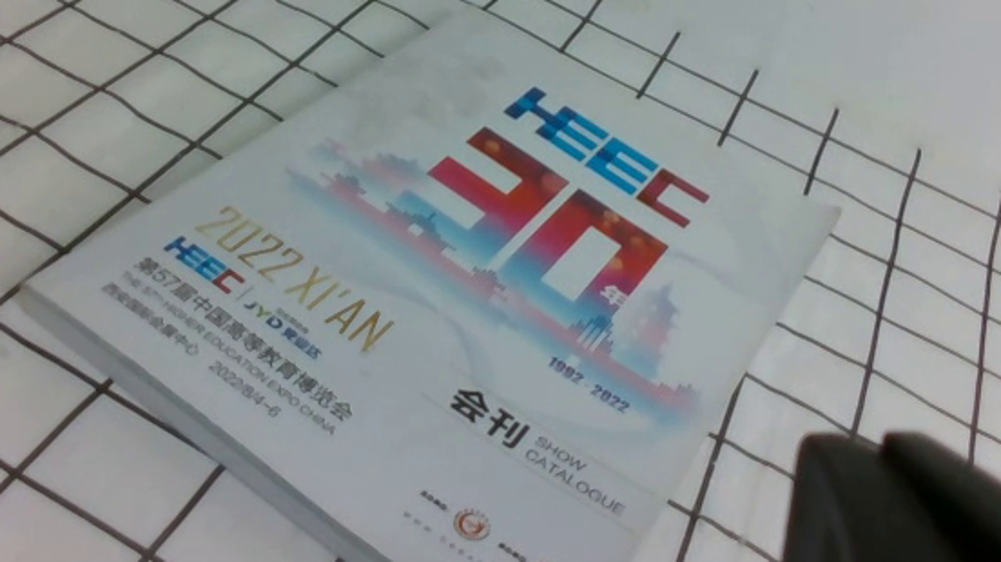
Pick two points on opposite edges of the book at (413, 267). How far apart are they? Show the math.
Real size ≈ 21.3 cm
Edge pixels: (240, 148), (693, 459)
Size in pixels = √((693 − 240)² + (459 − 148)²) = 549 px
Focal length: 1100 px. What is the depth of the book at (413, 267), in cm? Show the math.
Distance from the camera = focal length × real size ÷ size in pixels = 1100 × 21.3 ÷ 549 = 42.7 cm
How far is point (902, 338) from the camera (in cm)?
49.5
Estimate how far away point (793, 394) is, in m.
0.45
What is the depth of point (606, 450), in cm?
38.6
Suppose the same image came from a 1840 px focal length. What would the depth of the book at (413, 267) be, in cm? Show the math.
Distance from the camera = focal length × real size ÷ size in pixels = 1840 × 21.3 ÷ 549 = 71.4 cm
